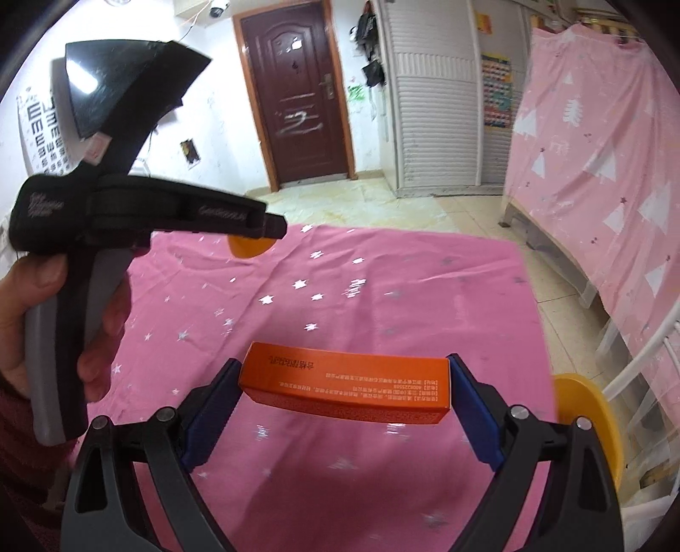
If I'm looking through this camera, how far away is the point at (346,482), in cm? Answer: 11
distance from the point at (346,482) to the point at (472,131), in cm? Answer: 234
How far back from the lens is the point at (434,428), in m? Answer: 0.13
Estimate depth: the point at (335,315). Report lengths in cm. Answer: 21
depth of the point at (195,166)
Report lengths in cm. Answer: 156
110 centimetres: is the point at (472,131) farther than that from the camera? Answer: Yep.
